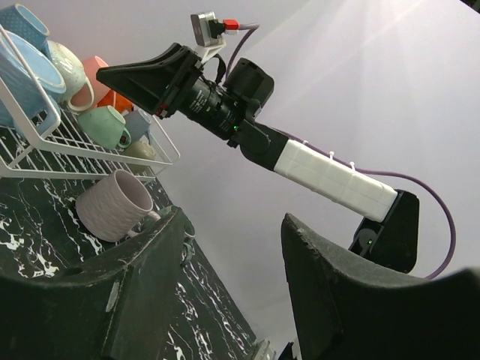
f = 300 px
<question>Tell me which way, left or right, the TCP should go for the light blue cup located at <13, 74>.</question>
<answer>That's left.</answer>
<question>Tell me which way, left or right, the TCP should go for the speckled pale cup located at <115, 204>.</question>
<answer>That's left.</answer>
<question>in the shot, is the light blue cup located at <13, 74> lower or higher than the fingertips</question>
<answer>In the shot, the light blue cup located at <13, 74> appears higher than the fingertips.</answer>
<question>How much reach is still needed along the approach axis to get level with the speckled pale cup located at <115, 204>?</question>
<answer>18.5 centimetres in the pointing direction.</answer>
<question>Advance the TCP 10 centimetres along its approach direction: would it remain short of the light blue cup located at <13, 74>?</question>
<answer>yes</answer>
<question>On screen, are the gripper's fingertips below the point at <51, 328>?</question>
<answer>No.</answer>
